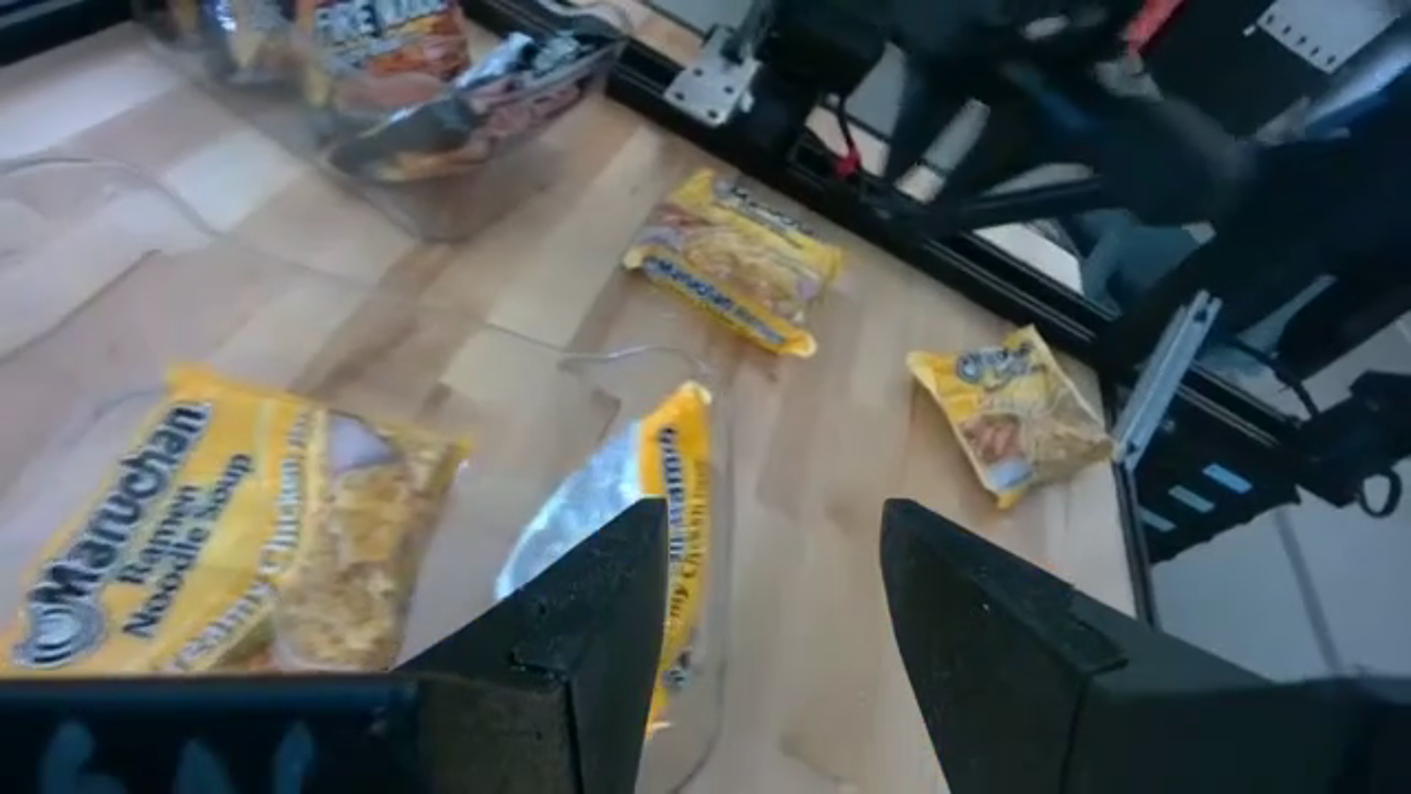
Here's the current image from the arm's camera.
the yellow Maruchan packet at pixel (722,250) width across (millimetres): 119
